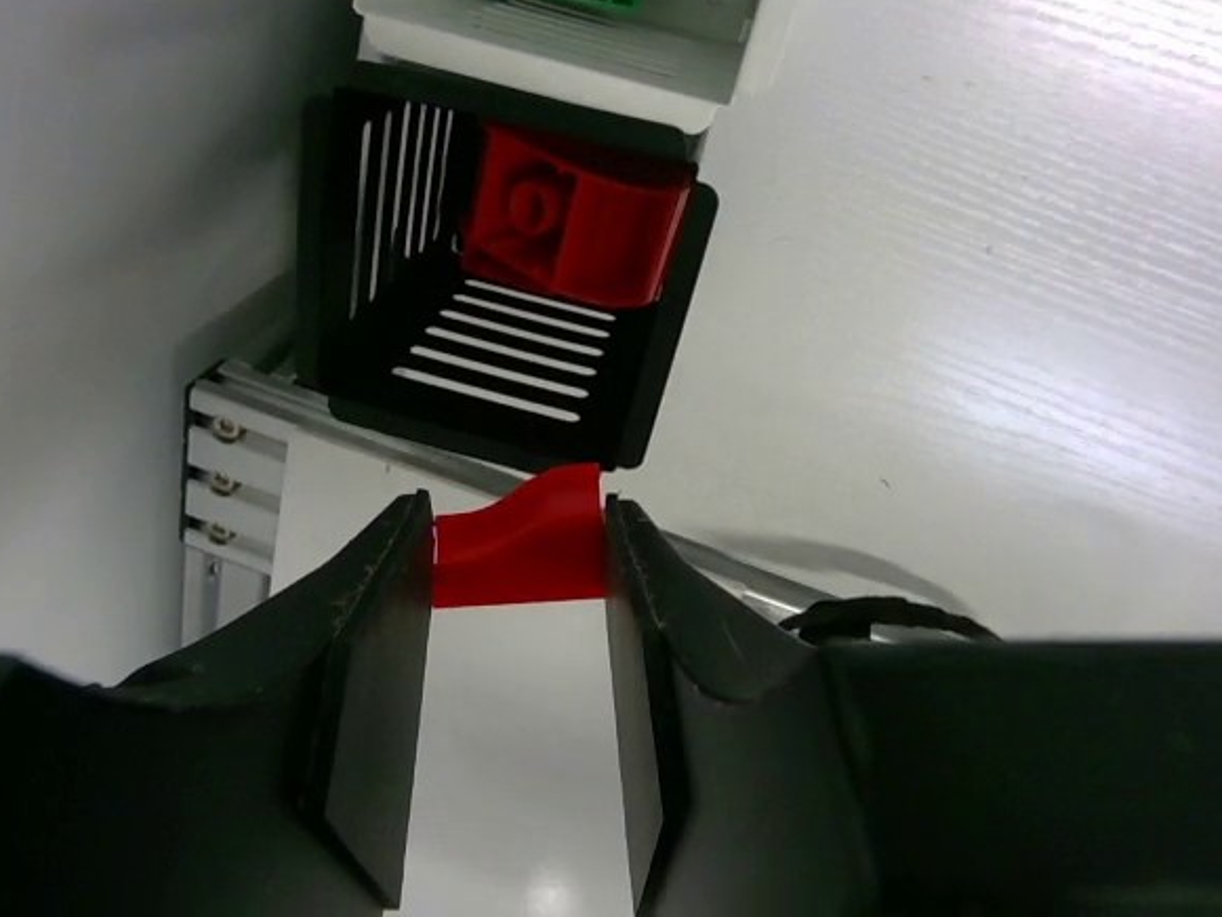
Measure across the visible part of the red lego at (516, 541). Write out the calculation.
Real size ≈ 2.1 cm
Edges: (513, 491), (520, 604)
Size in the image = sqrt((520 - 513)^2 + (604 - 491)^2) = 113 px
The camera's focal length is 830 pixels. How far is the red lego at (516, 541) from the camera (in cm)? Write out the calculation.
Distance = focal length * real size / size in the image = 830 * 2.1 / 113 = 15.4 cm
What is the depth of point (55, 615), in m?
0.330
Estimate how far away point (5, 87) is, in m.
0.220
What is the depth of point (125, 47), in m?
0.258
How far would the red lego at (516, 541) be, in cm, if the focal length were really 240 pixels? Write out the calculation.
Distance = focal length * real size / size in the image = 240 * 2.1 / 113 = 4.5 cm
